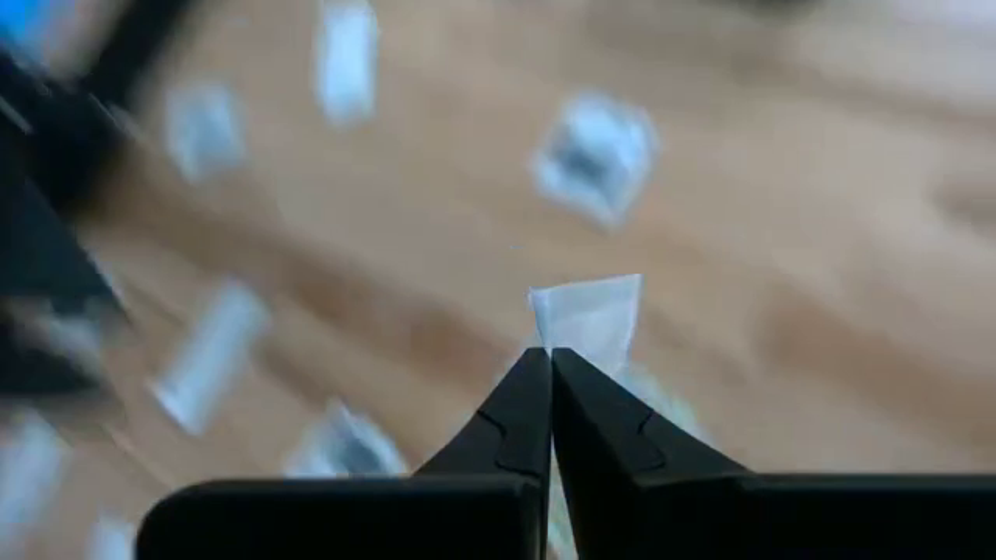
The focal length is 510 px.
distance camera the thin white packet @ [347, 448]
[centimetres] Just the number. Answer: 27.5
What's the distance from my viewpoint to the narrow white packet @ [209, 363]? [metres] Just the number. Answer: 0.316
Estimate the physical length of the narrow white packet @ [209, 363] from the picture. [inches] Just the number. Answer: 3.6
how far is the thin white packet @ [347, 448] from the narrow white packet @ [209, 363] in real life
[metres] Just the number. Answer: 0.116
